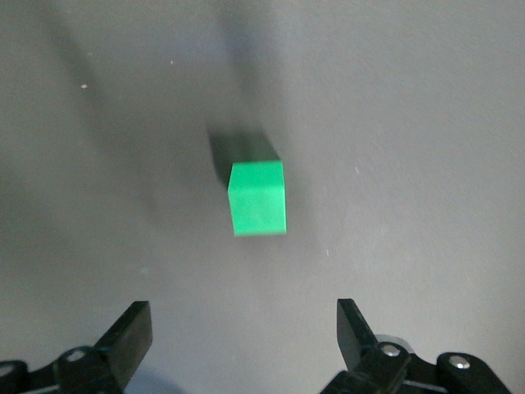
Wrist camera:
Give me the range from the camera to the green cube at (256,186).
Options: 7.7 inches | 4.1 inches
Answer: 7.7 inches
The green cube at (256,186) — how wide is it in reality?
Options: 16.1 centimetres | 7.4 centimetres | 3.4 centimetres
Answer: 3.4 centimetres
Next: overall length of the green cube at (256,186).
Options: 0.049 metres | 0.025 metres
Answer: 0.049 metres
